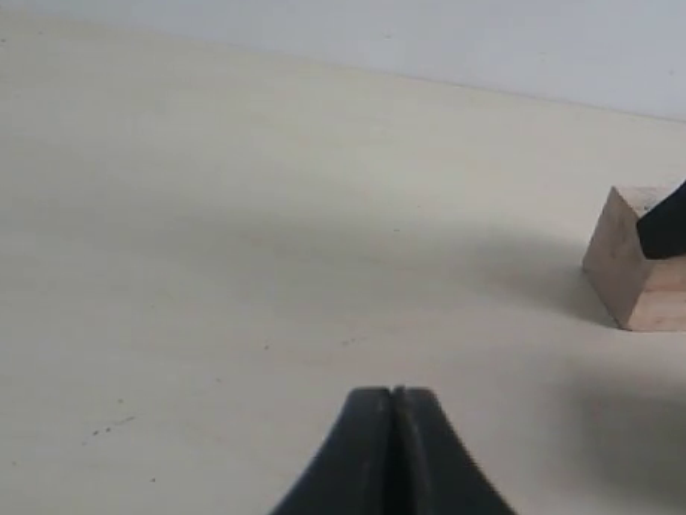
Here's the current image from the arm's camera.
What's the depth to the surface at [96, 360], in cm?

35.7

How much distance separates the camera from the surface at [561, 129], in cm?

61.6

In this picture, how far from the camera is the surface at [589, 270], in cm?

43.9

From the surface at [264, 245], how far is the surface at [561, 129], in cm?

30.9

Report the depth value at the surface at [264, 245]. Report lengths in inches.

17.3

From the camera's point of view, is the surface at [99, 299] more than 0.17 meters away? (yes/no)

yes

